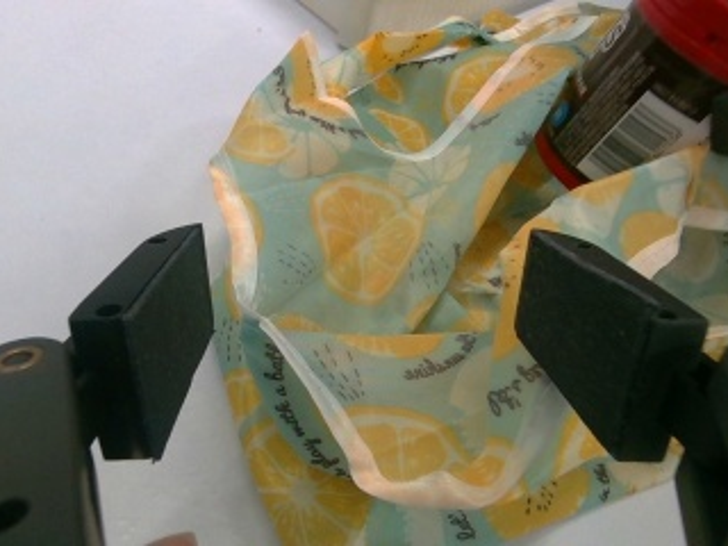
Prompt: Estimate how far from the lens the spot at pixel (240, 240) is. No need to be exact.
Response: 148 mm

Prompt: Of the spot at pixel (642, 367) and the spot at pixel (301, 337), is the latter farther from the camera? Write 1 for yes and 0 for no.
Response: 1

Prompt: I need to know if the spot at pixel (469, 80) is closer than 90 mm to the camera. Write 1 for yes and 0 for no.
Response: 0

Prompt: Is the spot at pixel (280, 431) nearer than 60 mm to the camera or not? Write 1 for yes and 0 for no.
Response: 0

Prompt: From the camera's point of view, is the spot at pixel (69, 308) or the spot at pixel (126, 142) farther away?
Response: the spot at pixel (126, 142)

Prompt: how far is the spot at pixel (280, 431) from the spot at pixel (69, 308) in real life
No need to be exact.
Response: 99 mm

